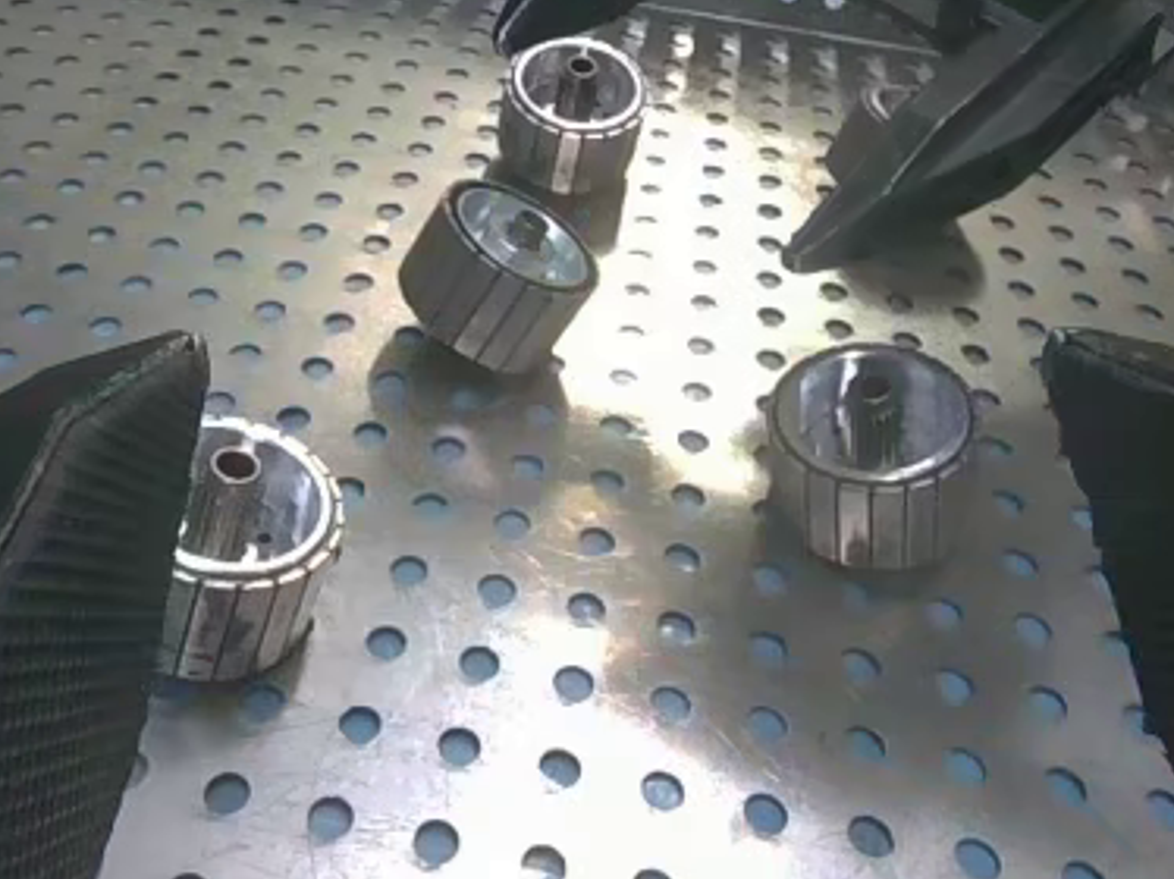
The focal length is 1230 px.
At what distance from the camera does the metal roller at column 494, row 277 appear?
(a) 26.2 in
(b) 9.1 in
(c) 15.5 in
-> b
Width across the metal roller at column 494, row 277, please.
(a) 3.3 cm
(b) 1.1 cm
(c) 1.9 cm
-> a
